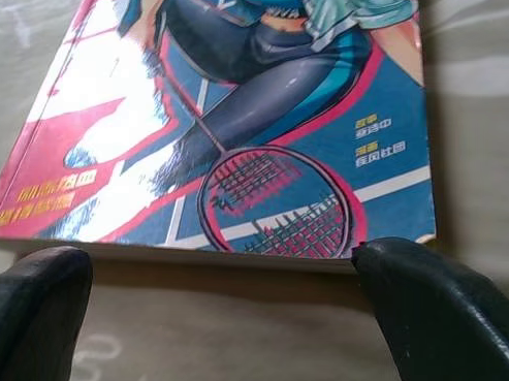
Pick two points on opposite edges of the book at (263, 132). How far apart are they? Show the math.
Real size ≈ 14.2 cm
Edge pixels: (22, 132), (425, 132)
Size in the image = 425 - 22 = 403 px
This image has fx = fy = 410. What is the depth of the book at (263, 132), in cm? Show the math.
Distance from the camera = focal length × real size / size in the image = 410 × 14.2 / 403 = 14.4 cm
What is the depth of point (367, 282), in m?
0.099
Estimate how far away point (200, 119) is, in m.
0.139
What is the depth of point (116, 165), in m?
0.139
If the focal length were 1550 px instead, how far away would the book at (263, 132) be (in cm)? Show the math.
Distance from the camera = focal length × real size / size in the image = 1550 × 14.2 / 403 = 54.6 cm
